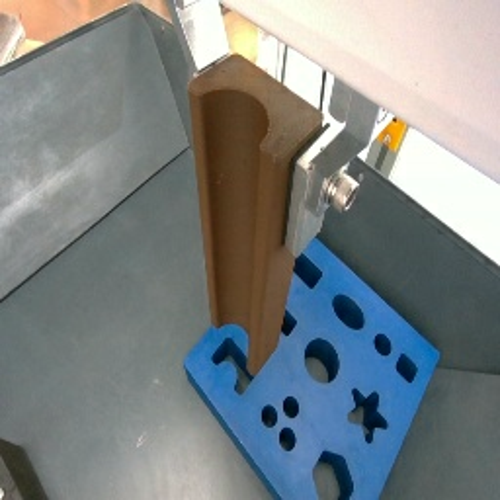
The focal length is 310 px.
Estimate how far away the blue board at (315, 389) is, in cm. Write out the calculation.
True size: about 23.2 cm
Edges: (249, 461), (389, 309)
Size in pixels = sqrt((389 - 249)^2 + (461 - 309)^2) = 207 px
Depth = focal length * true size / size in pixels = 310 * 23.2 / 207 = 34.7 cm
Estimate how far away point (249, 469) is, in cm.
36.3
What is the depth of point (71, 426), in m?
0.376
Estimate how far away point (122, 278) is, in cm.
47.0
